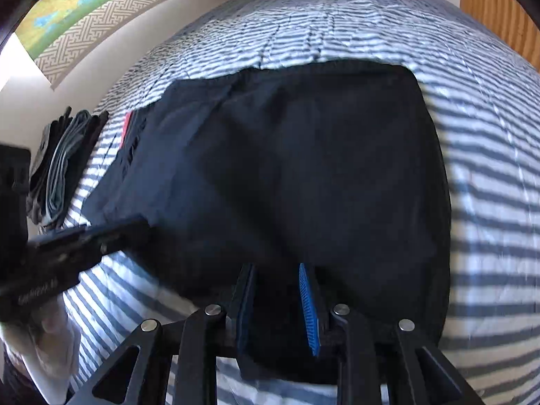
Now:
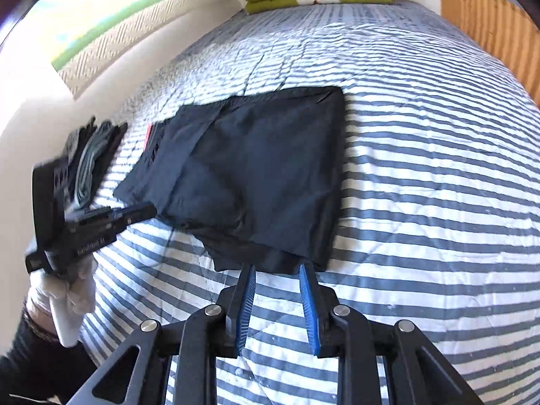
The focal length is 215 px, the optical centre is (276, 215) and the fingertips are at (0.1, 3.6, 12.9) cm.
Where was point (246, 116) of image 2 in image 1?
[273, 96]
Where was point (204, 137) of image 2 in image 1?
[206, 127]
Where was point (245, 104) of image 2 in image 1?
[268, 79]
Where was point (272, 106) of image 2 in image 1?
[315, 84]
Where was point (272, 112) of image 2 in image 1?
[315, 93]
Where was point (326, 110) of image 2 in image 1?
[406, 98]
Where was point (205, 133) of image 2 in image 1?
[207, 121]
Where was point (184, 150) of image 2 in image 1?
[176, 146]
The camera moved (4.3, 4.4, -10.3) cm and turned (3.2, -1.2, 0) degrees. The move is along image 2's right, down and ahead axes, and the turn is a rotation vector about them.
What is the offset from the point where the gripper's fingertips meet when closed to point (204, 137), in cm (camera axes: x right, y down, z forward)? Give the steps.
Same point in image 1: (206, 127)
Lens distortion: too large to triangulate
Depth: about 28.1 cm
Right of the camera: about -10.2 cm
Down from the camera: about -11.1 cm
From the fingertips = (right, down, depth) - fingertips = (-10.2, -11.1, 28.1) - (0.1, 3.6, 12.9) = (-10.3, -14.7, 15.2) cm
Between the fingers? no
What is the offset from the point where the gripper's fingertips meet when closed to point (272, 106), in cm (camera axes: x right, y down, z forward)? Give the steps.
Same point in image 1: (315, 84)
Lens distortion: too large to triangulate
Depth: about 27.9 cm
Right of the camera: about -0.5 cm
Down from the camera: about -15.6 cm
From the fingertips = (right, down, depth) - fingertips = (-0.5, -15.6, 27.9) - (0.1, 3.6, 12.9) = (-0.6, -19.2, 15.0) cm
Between the fingers? no
